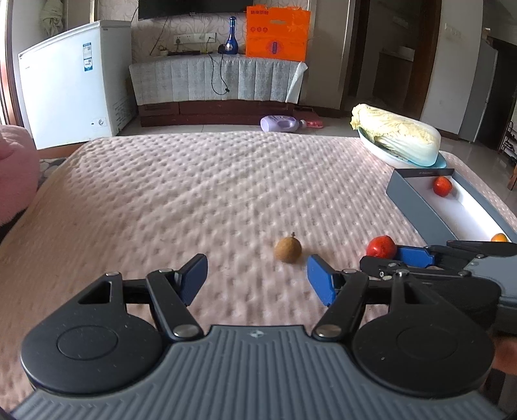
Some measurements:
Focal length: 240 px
- What's the camera's distance to the small brown fruit at (288,250), in meters? Number only.
= 0.22
- What width must the gripper clear to close on the small brown fruit at (288,250), in meters? Number only.
= 0.03
- Work out how far the blue bottle at (230,46) is from the small brown fruit at (288,250). Report lengths in meters. Number only.
= 1.82
- What depth would a depth sensor at the camera report for the orange box, in meters? Number only.
= 1.29
